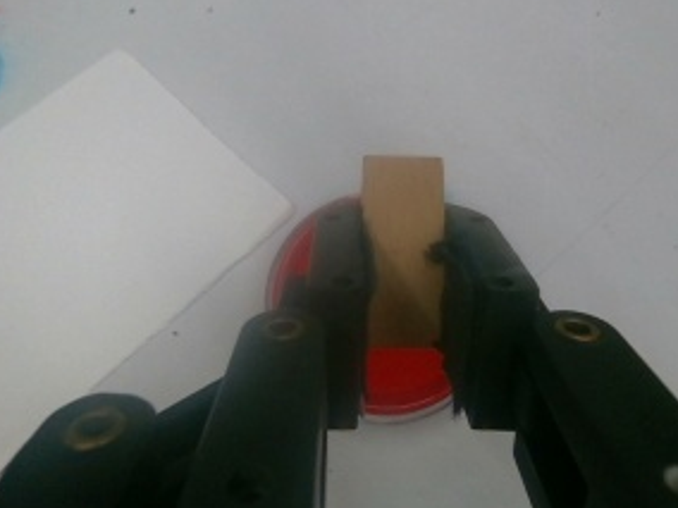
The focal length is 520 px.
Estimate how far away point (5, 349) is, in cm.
17.5
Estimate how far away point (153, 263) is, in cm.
18.9
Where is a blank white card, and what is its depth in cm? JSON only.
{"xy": [46, 251], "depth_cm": 18.8}
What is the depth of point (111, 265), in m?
0.187
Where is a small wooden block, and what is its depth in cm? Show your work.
Position in the image: (402, 180)
Opposite edges: (402, 158), (402, 347)
Size in pixels = 347 - 158 = 189 px
Real size ~ 3.4 cm
Distance = focal length * real size / size in pixels = 520 * 3.4 / 189 = 9.4 cm
